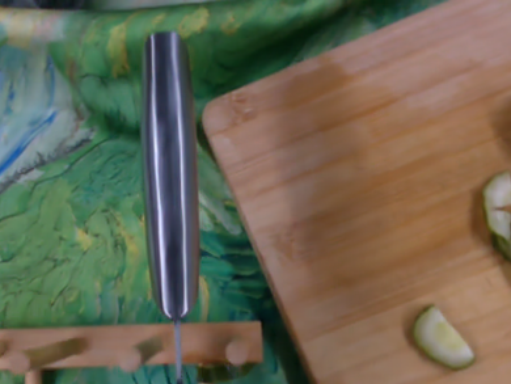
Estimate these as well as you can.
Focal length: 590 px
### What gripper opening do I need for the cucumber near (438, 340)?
19 millimeters, roughly.

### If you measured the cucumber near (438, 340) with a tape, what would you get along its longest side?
Around 33 millimeters, longest side.

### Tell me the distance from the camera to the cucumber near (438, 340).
303 millimeters or so.

